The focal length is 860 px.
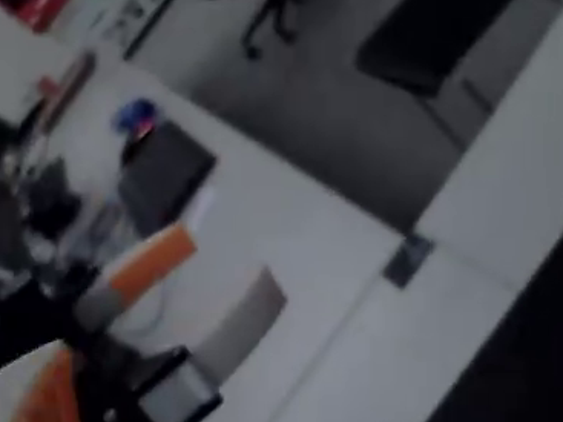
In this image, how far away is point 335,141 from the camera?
264.2cm

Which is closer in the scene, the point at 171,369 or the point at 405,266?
the point at 171,369

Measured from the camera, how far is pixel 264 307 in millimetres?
259

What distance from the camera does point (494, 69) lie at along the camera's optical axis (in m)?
2.165

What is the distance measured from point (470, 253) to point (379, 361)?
0.121 m

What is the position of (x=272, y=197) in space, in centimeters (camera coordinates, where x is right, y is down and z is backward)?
(-1.2, -1.8, -109.5)

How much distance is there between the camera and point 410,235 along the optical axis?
30.96 inches

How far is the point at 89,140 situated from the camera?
230.9cm

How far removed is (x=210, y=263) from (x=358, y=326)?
0.402m

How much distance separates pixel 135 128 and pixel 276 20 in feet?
5.572

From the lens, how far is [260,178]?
115.9cm

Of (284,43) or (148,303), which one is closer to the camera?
(148,303)

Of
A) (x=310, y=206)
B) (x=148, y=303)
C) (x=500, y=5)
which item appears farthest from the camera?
(x=500, y=5)

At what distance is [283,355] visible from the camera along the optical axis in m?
0.854

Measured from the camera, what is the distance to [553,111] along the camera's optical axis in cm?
70.5

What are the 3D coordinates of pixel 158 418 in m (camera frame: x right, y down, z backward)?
(-0.037, 0.061, -0.242)

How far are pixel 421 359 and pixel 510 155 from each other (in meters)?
0.198

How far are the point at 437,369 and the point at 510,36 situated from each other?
5.671 ft

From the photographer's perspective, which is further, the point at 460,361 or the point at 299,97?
the point at 299,97

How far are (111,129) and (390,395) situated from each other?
5.213ft

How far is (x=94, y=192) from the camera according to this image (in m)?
1.909

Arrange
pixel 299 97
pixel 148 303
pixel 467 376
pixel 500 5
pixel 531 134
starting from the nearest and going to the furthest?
pixel 467 376, pixel 531 134, pixel 148 303, pixel 500 5, pixel 299 97

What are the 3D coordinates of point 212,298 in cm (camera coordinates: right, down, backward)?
(-8.8, 11.0, -107.1)
